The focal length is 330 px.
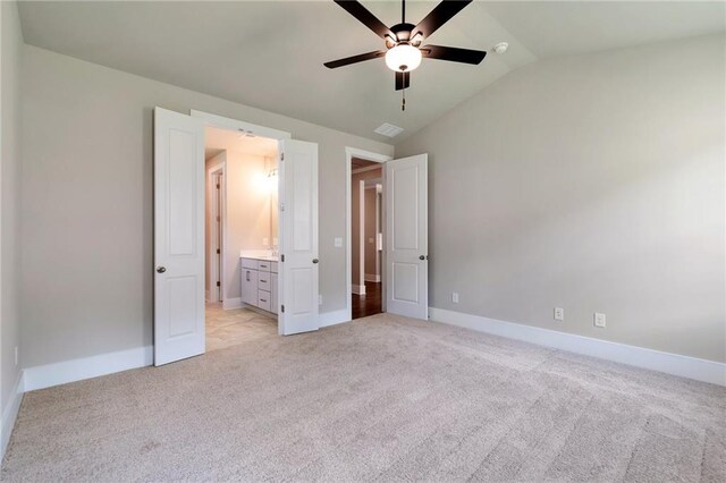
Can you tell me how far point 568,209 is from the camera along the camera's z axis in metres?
3.50

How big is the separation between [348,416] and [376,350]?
128cm

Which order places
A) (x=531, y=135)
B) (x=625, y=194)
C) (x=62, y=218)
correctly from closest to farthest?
(x=62, y=218) → (x=625, y=194) → (x=531, y=135)

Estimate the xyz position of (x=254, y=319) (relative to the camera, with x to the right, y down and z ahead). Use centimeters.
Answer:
(-160, 115, 486)

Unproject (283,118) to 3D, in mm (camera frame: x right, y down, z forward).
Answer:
(-985, -1516, 4039)

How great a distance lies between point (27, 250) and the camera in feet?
8.30

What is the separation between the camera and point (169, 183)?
121 inches

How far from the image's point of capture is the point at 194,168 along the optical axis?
3.24 m

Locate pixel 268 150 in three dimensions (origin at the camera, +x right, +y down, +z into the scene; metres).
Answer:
(-1.66, -1.60, 5.73)

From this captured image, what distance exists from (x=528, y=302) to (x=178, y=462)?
3.60 meters

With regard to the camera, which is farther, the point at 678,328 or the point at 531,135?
the point at 531,135

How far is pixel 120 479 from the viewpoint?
162 centimetres

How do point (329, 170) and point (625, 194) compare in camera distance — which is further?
point (329, 170)

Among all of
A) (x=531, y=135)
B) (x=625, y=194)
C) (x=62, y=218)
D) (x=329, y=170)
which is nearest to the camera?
(x=62, y=218)

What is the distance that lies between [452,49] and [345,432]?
8.50 ft

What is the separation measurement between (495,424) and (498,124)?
3.40 meters

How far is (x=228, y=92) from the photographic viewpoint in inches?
135

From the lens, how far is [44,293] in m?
2.60

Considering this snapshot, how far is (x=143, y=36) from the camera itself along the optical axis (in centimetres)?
261

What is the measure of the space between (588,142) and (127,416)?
4.60 metres

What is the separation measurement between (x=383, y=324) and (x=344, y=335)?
683 mm

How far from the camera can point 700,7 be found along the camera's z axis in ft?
8.21
